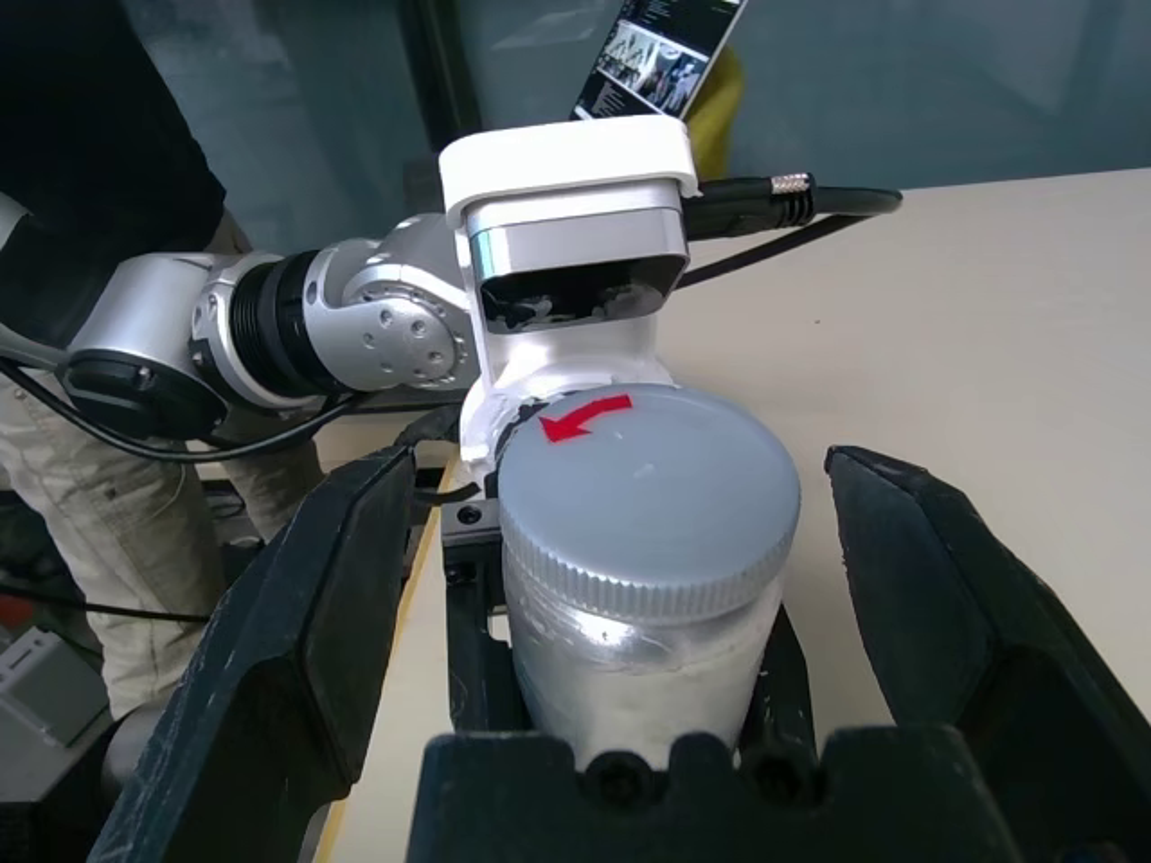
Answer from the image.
> How much jaw opening does the grey cap require? Tell me briefly.
The grey cap: about 4.7 centimetres.
> What depth would a depth sensor at the camera report for the grey cap? Tell me briefly.
11.2 centimetres.
